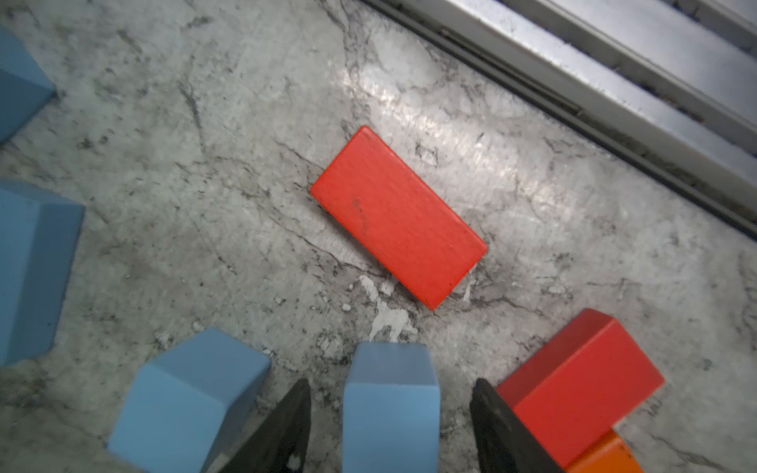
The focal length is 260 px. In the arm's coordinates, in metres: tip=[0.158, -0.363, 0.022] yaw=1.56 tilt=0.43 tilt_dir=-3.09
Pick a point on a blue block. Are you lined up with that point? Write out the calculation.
Blue block: pixel (392, 410)
Spot straight below the gripper: (387, 390)
Error right in the image ≈ 0.002 m
Error up in the image ≈ 0.005 m (measured parallel to the ground, though from here the point appears below the landing spot)
Image right, in the arm's axes = (cos(yaw), sin(yaw)) = (cos(1.56), sin(1.56)) = (0.011, 1.000)
Image up, in the arm's axes = (-sin(yaw), cos(yaw)) = (-1.000, 0.011)
Move = error right · image right + error up · image up = 0.002 · (0.011, 1.000) + 0.005 · (-1.000, 0.011) = (-0.005, 0.002) m
New position = tip + move = (0.158, -0.363) + (-0.005, 0.002) = (0.153, -0.361) m
Distance to move = √((-0.005)² + 0.002²) = 0.005 m
Lined up (within 0.02 m)? 0.005 < 0.02, so yes
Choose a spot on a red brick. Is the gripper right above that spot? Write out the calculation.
Red brick: pixel (581, 381)
Spot straight below the gripper: (387, 390)
Error right in the image ≈ 0.067 m
Error up in the image ≈ 0.006 m
Image right, in the arm's axes = (cos(yaw), sin(yaw)) = (cos(1.56), sin(1.56)) = (0.011, 1.000)
Image up, in the arm's axes = (-sin(yaw), cos(yaw)) = (-1.000, 0.011)
Move = error right · image right + error up · image up = 0.067 · (0.011, 1.000) + 0.006 · (-1.000, 0.011) = (-0.005, 0.067) m
New position = tip + move = (0.158, -0.363) + (-0.005, 0.067) = (0.153, -0.296) m
Distance to move = √((-0.005)² + 0.067²) = 0.067 m
Lined up (within 0.02 m)? 0.067 ≥ 0.02, so no
